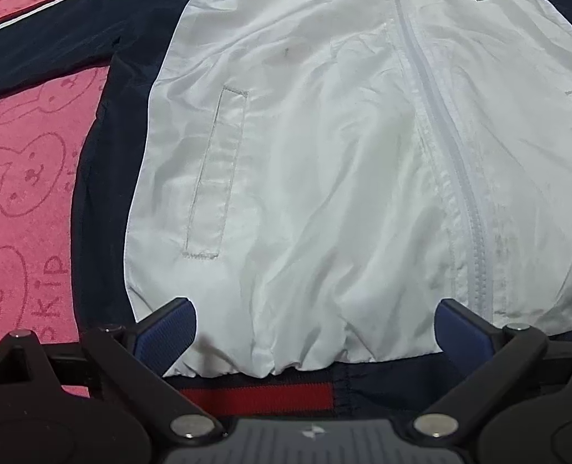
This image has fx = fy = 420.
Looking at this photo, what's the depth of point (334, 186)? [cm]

Roughly 21.5 cm.

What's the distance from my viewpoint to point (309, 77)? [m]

It's roughly 0.281 m from the lens.

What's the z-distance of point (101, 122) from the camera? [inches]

Around 9.9 in.

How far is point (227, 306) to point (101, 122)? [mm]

That's roughly 156 mm.

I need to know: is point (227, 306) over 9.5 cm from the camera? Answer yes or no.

Yes

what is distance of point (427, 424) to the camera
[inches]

The depth is 2.4 in.

